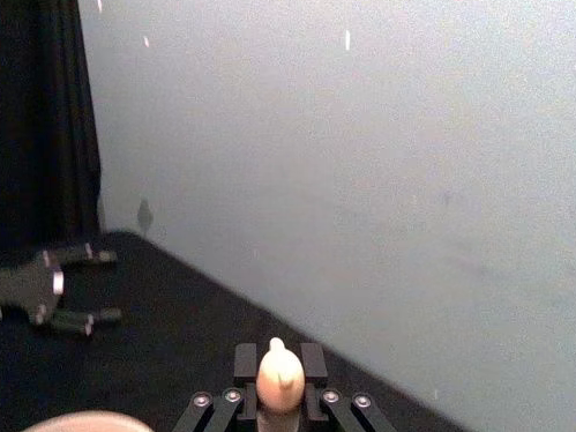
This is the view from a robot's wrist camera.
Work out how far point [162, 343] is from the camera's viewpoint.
Around 55.8 cm
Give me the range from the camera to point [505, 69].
Around 36.7 cm
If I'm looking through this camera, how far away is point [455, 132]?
Around 40.6 cm
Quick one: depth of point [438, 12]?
Around 39.5 cm
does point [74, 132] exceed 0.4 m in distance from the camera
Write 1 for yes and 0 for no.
1
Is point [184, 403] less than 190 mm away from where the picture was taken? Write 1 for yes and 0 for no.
0
